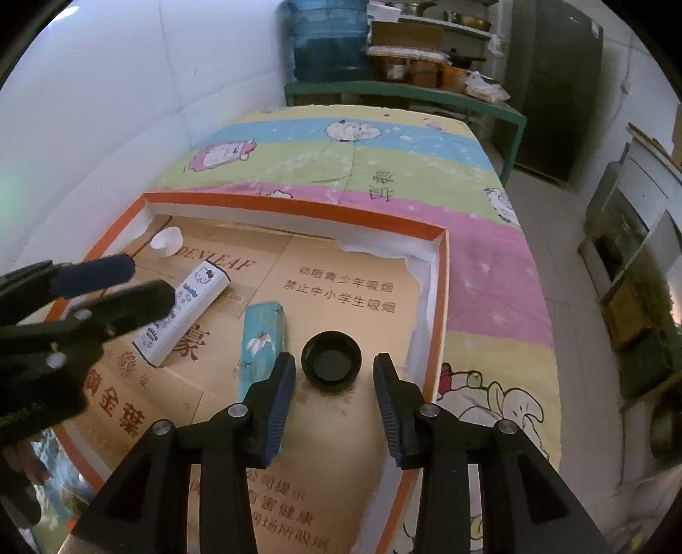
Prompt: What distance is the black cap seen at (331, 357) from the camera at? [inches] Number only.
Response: 5.4

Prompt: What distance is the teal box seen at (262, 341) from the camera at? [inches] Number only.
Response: 5.2

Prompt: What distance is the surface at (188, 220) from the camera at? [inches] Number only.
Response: 8.9

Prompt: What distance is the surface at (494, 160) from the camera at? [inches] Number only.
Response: 56.1

